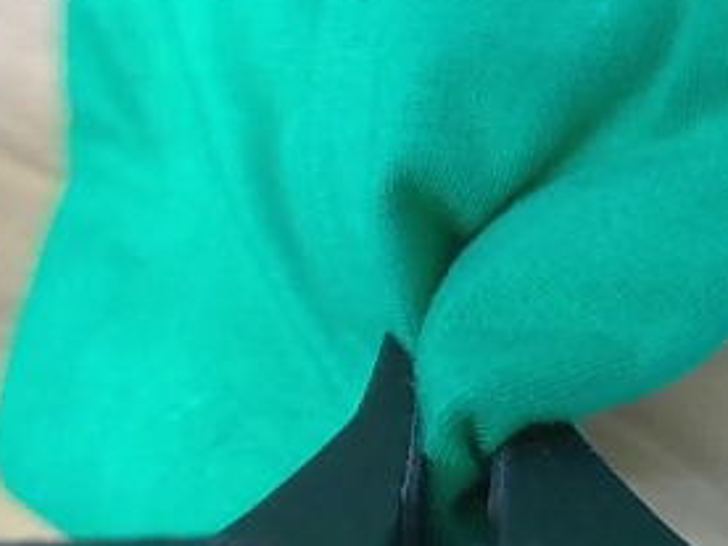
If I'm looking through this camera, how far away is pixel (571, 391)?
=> 10.3 centimeters
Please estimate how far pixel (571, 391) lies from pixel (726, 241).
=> 2.3 centimeters
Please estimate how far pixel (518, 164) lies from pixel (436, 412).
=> 3.1 centimeters
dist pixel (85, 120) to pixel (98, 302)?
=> 4.7 centimeters
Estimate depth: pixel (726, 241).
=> 10.4 centimeters
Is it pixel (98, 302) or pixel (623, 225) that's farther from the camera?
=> pixel (98, 302)
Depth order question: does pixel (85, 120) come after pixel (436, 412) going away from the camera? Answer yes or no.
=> yes
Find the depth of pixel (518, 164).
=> 12.0 centimeters
